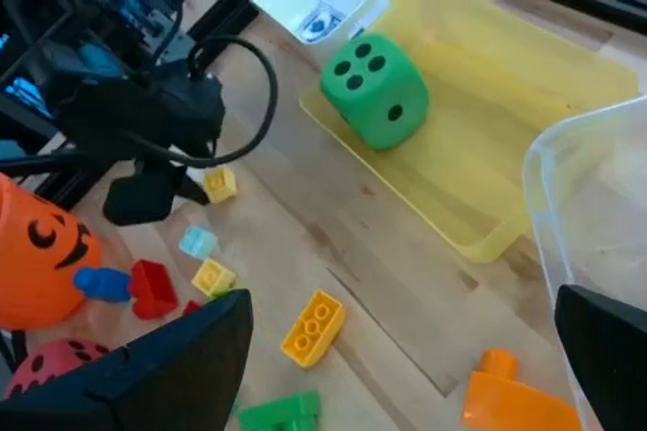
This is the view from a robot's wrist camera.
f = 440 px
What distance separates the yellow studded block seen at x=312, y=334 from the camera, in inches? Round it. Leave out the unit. 15
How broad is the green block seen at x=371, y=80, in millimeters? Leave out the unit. 103
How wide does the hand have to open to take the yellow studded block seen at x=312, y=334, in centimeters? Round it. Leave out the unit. 4
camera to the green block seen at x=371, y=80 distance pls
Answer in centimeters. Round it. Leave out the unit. 39
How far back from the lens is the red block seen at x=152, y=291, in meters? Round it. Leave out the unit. 0.47
